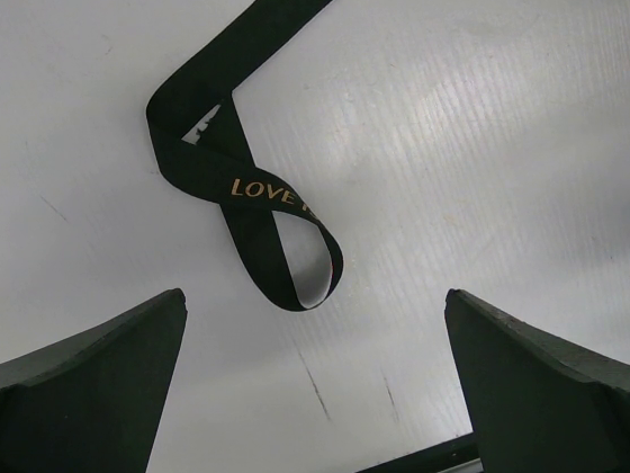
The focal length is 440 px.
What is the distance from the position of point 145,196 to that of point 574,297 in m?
0.251

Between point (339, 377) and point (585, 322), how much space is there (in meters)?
0.152

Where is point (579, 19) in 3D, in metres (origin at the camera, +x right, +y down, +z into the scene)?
(0.133, -0.109, 0.222)

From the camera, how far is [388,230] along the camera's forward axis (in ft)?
0.801

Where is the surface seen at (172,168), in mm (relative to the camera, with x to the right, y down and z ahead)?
(-75, -36, 233)

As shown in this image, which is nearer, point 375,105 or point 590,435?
point 590,435

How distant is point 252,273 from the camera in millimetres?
245

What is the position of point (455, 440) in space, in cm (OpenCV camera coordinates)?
(9.0, 13.1, 27.7)

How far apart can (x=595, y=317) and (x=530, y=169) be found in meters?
0.101

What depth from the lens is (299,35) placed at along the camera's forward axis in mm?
220

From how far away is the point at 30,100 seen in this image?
0.734 ft

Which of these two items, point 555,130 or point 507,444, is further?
point 555,130

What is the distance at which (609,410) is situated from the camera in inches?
2.51

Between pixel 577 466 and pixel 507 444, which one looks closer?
pixel 577 466

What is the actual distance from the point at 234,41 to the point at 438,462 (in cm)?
27.8

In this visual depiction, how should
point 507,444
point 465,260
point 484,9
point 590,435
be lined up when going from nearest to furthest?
point 590,435
point 507,444
point 484,9
point 465,260

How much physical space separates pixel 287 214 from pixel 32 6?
0.158m

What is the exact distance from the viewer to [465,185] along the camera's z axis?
0.240m

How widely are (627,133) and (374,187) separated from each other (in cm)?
13.9

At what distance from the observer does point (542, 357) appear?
0.278 feet

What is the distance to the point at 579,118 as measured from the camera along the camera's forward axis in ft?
0.764

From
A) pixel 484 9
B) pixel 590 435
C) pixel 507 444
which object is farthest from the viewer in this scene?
pixel 484 9

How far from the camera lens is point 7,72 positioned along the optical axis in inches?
8.67
